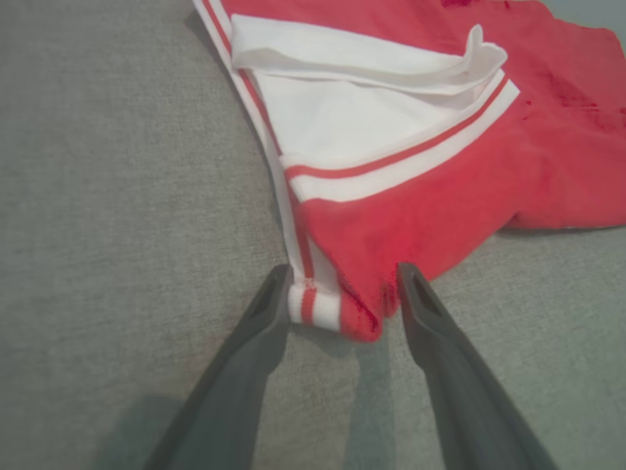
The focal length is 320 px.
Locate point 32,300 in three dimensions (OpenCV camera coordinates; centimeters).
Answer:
(-7.9, 1.9, 9.6)

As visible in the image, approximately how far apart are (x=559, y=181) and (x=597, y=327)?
76 mm

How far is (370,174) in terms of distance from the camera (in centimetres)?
12.7

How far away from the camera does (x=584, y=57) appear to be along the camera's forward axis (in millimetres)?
253

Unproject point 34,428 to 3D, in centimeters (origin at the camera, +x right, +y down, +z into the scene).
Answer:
(-7.2, 5.0, 8.4)

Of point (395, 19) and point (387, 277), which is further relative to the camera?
point (395, 19)

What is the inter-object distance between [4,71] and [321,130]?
0.384 ft

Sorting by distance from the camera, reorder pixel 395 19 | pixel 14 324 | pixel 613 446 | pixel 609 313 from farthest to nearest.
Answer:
pixel 395 19 → pixel 609 313 → pixel 613 446 → pixel 14 324

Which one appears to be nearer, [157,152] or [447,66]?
[157,152]

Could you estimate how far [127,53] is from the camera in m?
0.14

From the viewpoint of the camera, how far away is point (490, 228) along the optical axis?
13.1 cm

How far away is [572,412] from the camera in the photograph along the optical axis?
4.76 inches

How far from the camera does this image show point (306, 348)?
10.7 cm

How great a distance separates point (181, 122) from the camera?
5.18 inches

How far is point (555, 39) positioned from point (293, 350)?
32.2 cm

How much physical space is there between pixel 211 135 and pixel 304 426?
0.11 meters

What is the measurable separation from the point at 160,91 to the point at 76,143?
3.7 cm

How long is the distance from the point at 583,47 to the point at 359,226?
328 millimetres

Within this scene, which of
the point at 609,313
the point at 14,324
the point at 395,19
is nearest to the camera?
the point at 14,324

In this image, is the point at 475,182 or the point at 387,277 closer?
the point at 387,277

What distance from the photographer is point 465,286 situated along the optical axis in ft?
0.43

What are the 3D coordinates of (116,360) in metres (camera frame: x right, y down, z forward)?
(-0.055, 0.035, 0.094)

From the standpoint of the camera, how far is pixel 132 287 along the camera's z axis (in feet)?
0.34
